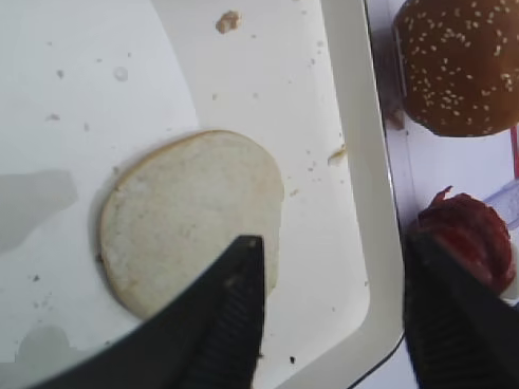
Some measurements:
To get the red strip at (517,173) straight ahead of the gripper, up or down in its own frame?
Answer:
You'd move down.
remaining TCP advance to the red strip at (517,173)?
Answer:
Approx. 29.5 cm.
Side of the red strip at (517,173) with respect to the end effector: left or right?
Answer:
Right, that's it.
